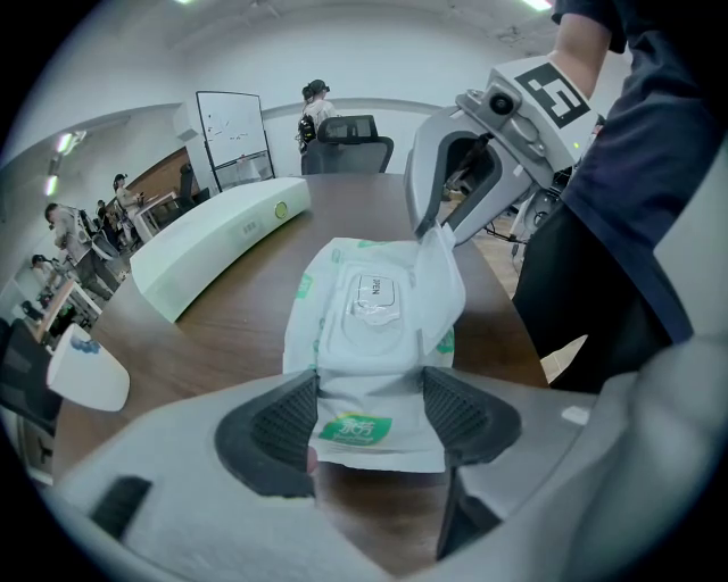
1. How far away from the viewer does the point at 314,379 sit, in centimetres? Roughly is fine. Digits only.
10
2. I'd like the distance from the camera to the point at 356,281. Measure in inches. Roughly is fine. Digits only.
6
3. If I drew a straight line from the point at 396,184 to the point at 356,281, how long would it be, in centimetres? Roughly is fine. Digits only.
49
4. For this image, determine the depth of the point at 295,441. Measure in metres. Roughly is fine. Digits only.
0.06
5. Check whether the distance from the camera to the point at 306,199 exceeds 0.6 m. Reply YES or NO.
NO
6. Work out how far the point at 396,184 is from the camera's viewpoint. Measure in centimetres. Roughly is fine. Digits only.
50
